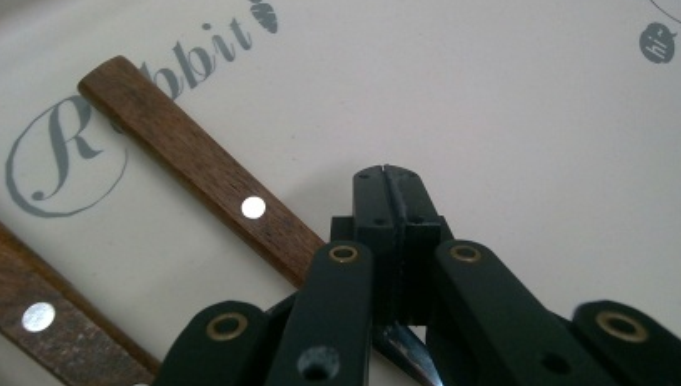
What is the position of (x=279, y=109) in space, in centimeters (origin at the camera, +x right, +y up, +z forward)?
(-2.0, 2.8, 12.1)

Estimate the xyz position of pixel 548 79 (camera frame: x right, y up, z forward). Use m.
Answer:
(0.089, 0.049, 0.153)

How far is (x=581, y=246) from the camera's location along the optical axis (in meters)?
0.127

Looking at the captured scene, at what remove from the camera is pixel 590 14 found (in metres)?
0.175

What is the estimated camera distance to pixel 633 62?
16.8cm

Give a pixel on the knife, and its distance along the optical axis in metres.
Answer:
(42, 313), 0.078 metres

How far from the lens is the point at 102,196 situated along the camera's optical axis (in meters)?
0.100

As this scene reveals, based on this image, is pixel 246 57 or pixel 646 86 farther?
pixel 646 86

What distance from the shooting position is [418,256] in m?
0.080

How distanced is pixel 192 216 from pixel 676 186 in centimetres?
18.5

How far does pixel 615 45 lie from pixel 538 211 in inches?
4.20

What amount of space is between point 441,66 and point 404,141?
0.131ft

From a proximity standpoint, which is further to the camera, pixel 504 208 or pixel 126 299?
pixel 504 208

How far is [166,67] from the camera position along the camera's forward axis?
0.117 meters

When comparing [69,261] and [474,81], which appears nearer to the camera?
[69,261]

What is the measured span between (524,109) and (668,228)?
71mm

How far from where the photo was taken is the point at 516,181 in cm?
13.1

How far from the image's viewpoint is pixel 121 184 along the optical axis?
0.102m
